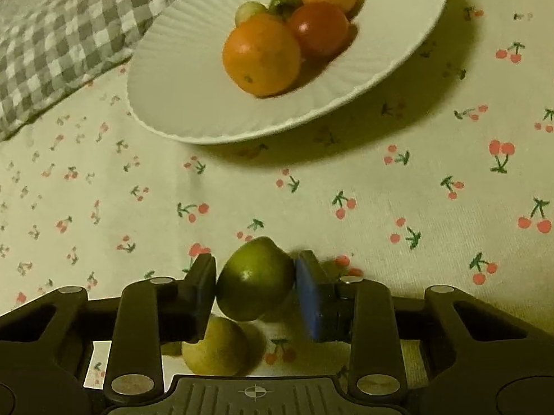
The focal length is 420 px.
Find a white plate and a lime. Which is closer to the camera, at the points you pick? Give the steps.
White plate: pixel (182, 96), depth ≈ 25.2 cm
Lime: pixel (254, 284), depth ≈ 12.9 cm
Depths: 12.9 < 25.2
Answer: lime
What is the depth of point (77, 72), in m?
0.369
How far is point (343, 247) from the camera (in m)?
0.174
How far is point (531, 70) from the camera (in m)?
0.179
